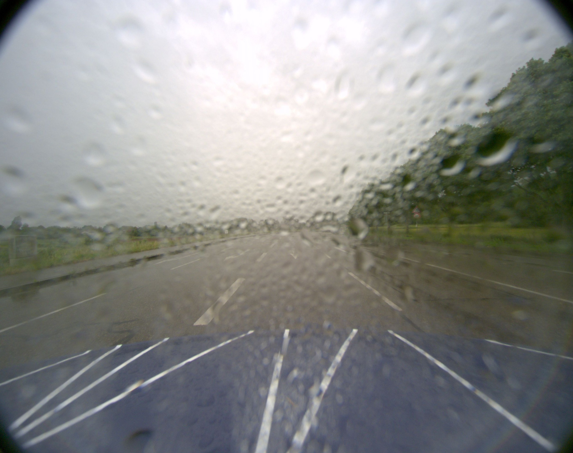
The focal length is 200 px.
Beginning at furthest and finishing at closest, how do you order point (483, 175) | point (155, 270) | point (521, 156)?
point (483, 175) > point (521, 156) > point (155, 270)

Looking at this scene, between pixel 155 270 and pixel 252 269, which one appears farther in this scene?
pixel 155 270

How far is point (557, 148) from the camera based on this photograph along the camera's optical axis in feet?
34.4

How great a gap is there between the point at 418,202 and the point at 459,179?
9.23 metres

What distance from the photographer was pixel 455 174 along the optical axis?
19541 millimetres

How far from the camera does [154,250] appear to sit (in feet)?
49.6

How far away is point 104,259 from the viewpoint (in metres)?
11.1

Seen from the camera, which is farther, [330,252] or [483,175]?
[483,175]

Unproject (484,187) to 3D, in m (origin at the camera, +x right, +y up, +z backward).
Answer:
(18.25, 3.84, -18.67)

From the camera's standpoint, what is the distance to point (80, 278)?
25.5 feet

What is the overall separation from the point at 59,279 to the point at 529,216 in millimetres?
67833

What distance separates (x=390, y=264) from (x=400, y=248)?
6.49m

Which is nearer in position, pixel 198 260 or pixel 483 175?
pixel 198 260

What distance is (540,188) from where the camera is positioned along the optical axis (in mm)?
12974

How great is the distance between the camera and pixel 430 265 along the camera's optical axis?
806 cm

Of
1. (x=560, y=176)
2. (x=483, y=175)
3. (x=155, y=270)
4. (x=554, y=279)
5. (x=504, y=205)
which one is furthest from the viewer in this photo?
(x=504, y=205)

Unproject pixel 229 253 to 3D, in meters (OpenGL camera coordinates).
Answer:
(-3.96, -1.65, -13.70)

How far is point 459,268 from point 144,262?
14717 millimetres

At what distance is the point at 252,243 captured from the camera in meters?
20.3

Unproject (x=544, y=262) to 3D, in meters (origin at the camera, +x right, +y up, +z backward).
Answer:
(11.70, -1.56, -9.18)

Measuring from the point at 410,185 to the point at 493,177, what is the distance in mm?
7716

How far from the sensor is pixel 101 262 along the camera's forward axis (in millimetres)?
10518

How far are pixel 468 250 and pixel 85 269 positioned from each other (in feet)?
68.2
